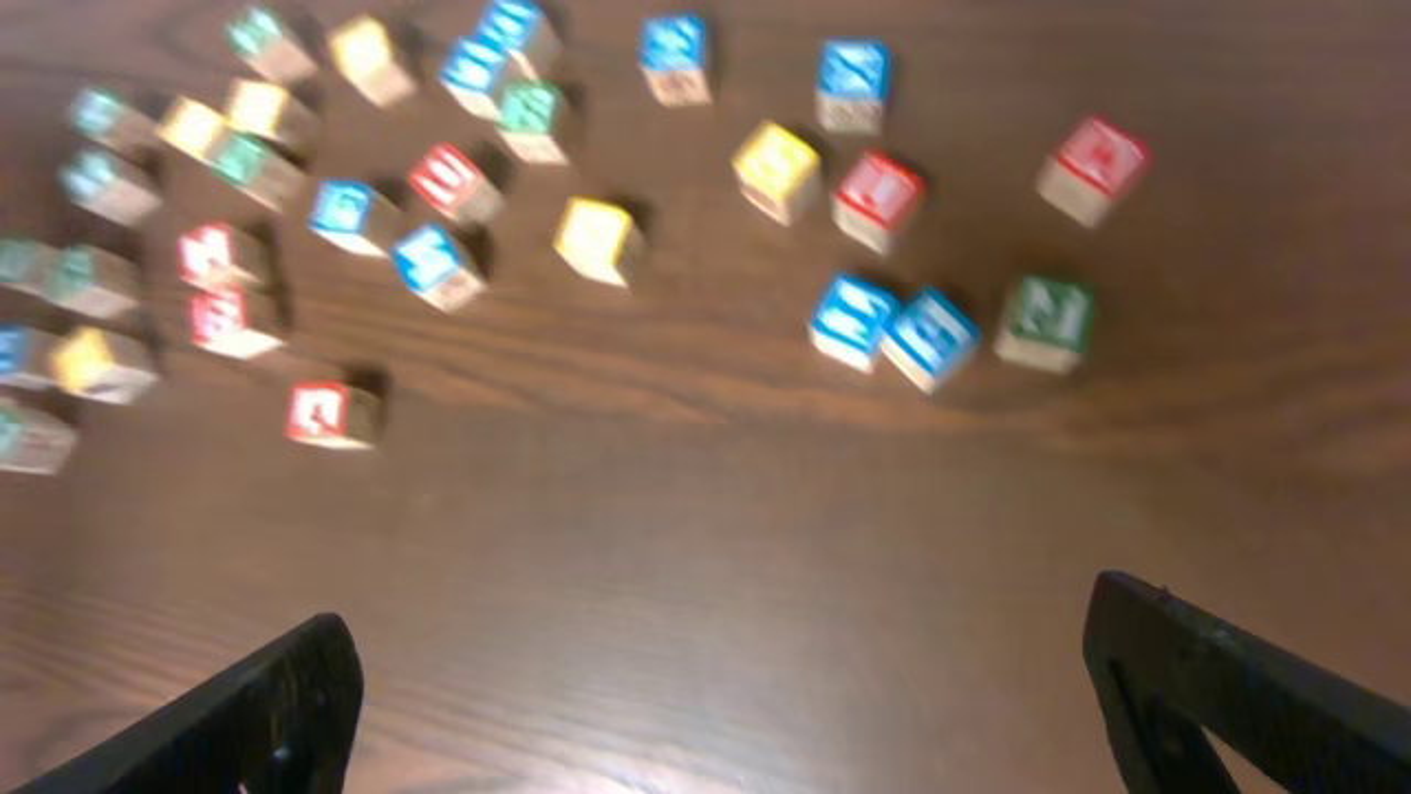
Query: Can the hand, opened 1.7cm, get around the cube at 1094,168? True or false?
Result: False
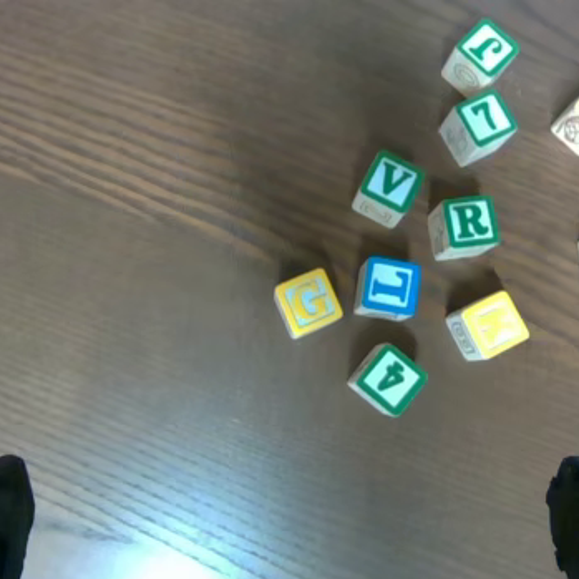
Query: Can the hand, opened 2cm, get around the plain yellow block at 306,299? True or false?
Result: False
